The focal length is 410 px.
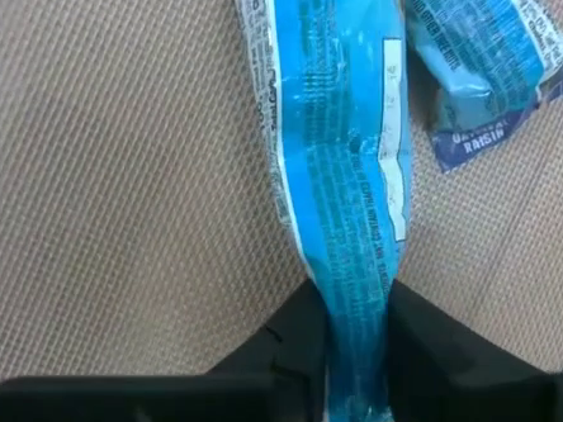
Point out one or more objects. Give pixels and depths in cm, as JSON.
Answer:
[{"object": "longer bar", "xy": [332, 131], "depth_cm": 8.9}]

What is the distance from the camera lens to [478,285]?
0.394 feet

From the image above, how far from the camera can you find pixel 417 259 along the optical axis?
0.117m

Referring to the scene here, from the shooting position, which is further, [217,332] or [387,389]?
[217,332]

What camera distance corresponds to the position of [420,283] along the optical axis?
0.387 ft

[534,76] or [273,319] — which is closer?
[273,319]

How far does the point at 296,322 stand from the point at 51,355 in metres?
0.072

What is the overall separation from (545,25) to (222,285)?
10.6 cm

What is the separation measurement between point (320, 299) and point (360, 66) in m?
0.050

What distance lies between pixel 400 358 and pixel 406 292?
0.70 inches

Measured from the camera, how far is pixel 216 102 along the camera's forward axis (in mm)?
108

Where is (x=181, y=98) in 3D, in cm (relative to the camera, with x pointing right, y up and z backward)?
(-2.5, 2.9, -10.7)

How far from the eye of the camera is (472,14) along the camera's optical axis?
0.095 m

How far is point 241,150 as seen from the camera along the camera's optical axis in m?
0.110

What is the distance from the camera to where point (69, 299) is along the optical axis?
0.354 feet

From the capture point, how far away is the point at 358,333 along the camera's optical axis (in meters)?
0.087

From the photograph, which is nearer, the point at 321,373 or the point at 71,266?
the point at 321,373

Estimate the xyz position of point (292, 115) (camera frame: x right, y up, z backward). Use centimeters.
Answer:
(0.2, 2.0, -8.8)
